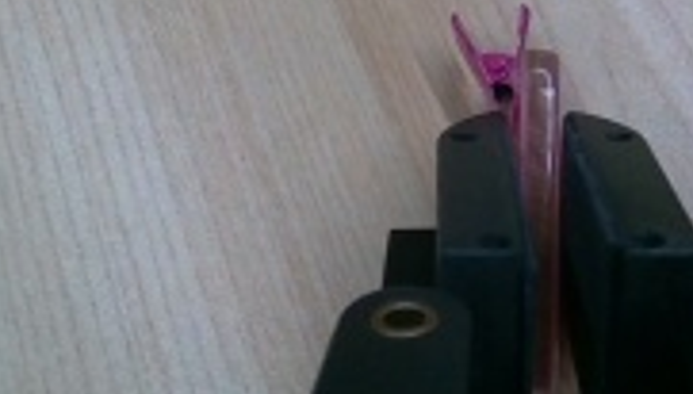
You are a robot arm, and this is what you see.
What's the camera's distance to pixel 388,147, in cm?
I'd estimate 11.9 centimeters.
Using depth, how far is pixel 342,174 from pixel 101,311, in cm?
~3.6 centimeters
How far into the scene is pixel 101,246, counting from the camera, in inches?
Close to 4.7 inches.
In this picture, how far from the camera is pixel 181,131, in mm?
The camera is 124 millimeters from pixel 181,131.
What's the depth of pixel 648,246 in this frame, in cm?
Roughly 7.3 centimeters.
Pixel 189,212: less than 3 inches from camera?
no
